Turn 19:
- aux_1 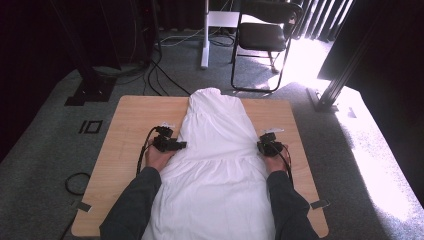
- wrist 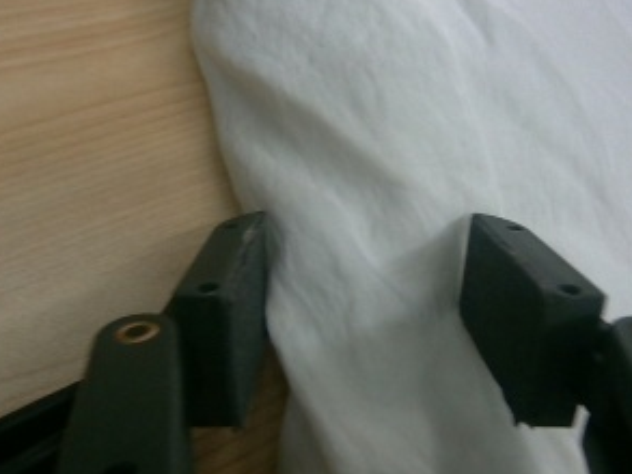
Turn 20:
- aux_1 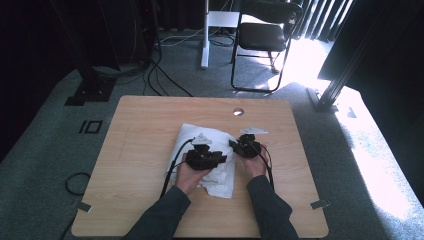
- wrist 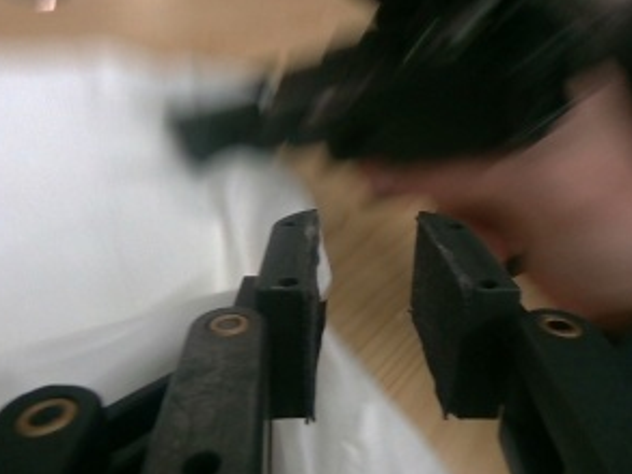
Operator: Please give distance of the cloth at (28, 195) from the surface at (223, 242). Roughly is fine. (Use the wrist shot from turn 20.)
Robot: My estimate is 8 centimeters.
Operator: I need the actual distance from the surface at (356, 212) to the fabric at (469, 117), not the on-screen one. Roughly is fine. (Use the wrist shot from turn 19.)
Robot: The distance is about 4 centimeters.
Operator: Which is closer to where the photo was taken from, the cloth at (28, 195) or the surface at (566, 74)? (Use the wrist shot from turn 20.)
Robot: The nearer one is the surface at (566, 74).
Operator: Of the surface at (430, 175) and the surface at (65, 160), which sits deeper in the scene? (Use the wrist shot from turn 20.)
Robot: That's the surface at (65, 160).
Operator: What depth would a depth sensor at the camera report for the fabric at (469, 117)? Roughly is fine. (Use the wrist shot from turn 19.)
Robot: The depth is 12 centimeters.
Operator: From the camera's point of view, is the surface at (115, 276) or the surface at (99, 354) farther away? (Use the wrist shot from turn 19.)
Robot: Looks like the surface at (115, 276).
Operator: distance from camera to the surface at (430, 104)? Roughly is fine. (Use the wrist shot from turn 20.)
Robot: The surface at (430, 104) sits about 14 centimeters away.
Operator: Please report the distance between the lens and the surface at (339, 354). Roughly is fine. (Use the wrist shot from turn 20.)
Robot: 21 centimeters or so.
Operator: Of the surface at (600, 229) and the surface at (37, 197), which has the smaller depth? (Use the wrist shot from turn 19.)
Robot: The closer one is the surface at (37, 197).
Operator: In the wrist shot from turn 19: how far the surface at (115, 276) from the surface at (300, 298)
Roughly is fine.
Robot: I'd say 4 centimeters.
